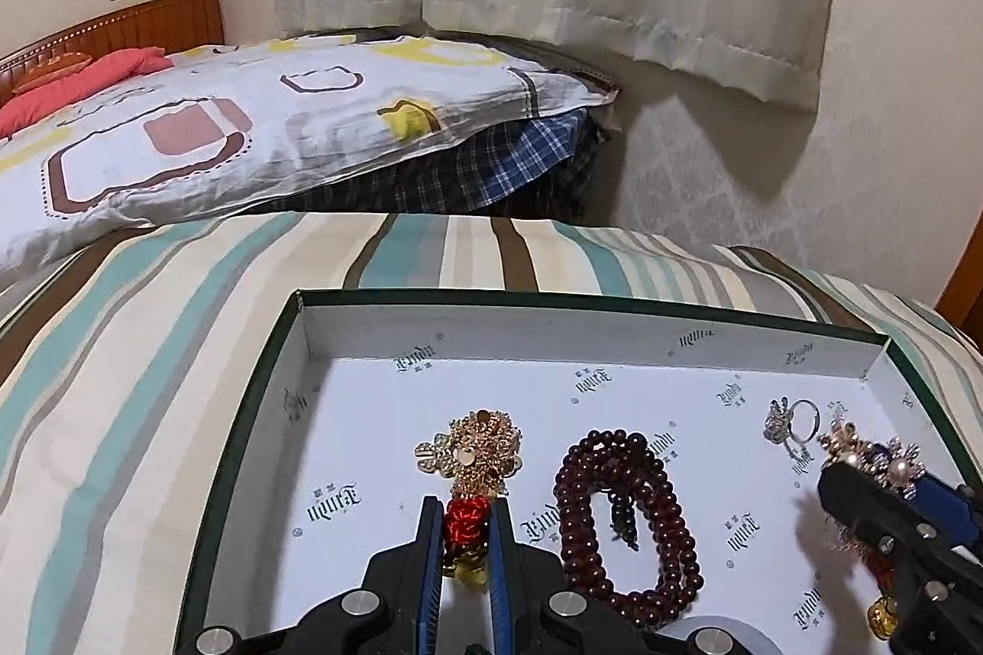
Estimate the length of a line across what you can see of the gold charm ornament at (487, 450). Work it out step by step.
True size: about 3.1 cm
Opposite edges: (449, 478), (517, 430)
Apparent size = sqrt((517 - 449)^2 + (478 - 430)^2) = 83 px
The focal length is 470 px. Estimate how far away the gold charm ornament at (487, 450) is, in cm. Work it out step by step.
Depth = focal length * true size / apparent size = 470 * 3.1 / 83 = 17.6 cm
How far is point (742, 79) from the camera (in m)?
0.497
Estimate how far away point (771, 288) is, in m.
0.262
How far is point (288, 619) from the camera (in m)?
0.123
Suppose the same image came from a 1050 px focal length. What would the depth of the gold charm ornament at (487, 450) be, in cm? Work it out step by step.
Depth = focal length * true size / apparent size = 1050 * 3.1 / 83 = 39.2 cm
